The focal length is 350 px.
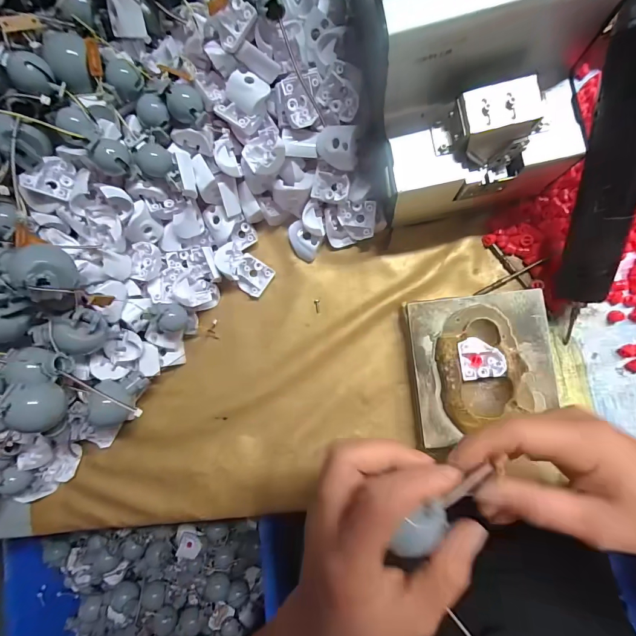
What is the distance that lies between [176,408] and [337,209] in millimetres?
236

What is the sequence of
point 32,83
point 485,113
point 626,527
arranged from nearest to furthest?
point 626,527 → point 485,113 → point 32,83

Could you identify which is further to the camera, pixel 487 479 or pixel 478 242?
pixel 478 242

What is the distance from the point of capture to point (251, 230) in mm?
328

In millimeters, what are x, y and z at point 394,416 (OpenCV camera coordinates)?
(66, 85, 301)

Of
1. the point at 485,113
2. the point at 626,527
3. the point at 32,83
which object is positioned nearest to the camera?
the point at 626,527

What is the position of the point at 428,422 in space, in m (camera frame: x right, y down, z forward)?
(0.087, 0.083, 0.276)

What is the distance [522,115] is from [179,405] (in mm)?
349

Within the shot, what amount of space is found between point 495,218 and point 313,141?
166 millimetres

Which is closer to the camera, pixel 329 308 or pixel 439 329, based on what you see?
pixel 439 329

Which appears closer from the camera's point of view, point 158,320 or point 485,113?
point 485,113

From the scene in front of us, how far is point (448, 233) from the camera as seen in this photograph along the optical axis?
0.310 m

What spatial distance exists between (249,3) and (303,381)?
0.951 feet

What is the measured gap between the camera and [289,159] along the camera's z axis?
28.8cm

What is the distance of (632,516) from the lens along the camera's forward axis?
16.0 centimetres

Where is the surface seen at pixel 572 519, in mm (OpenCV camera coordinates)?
(124, 98, 170)

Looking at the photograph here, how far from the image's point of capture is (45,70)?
0.238 metres

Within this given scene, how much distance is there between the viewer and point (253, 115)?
0.276 metres

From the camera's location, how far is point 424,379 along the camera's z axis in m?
0.280

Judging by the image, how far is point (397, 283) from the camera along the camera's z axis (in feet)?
1.019

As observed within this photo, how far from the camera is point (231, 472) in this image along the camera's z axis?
12.40 inches

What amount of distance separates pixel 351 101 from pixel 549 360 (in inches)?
9.75

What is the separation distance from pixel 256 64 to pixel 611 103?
0.242m
